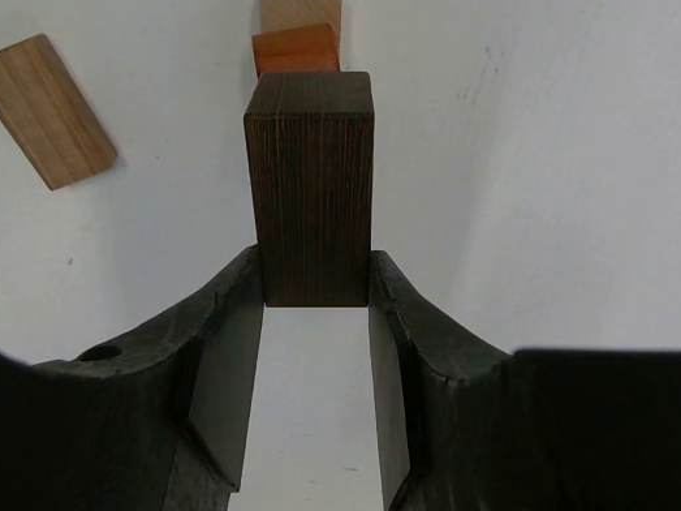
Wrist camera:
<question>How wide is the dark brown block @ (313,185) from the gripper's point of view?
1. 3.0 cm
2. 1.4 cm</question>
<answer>1</answer>
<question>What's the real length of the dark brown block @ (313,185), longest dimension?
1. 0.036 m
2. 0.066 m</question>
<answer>2</answer>
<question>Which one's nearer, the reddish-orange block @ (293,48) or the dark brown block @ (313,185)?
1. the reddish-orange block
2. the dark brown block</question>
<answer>2</answer>
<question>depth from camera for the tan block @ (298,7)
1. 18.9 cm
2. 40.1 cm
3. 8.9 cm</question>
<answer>1</answer>
